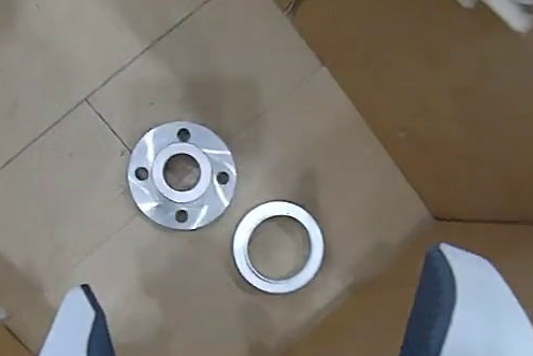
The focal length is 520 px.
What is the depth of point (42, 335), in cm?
27.8
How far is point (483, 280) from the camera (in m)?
0.100
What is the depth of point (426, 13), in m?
0.185
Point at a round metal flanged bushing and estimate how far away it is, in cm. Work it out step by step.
Location: (178, 209)
Opposite edges: (128, 175), (236, 175)
Size in pixels = 236 - 128 = 108 px
Actual size ≈ 5.7 cm
Depth = focal length · actual size / size in pixels = 520 · 5.7 / 108 = 27.4 cm
